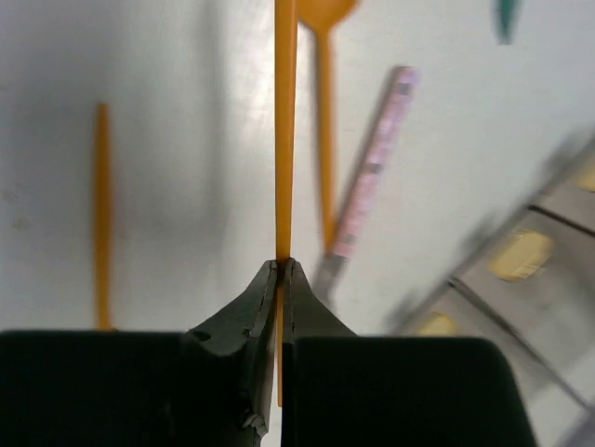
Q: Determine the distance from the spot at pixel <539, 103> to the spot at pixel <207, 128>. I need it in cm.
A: I get 21.4 cm.
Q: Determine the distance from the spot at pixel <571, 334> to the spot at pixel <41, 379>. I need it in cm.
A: I get 45.2 cm.
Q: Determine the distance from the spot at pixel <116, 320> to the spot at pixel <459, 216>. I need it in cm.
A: I get 23.8 cm.
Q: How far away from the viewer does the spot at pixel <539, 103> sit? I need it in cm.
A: Somewhere near 23.7 cm.
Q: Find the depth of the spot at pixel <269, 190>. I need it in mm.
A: The camera is 212 mm from the spot at pixel <269, 190>.
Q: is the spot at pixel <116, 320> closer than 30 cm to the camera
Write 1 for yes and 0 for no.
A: 1
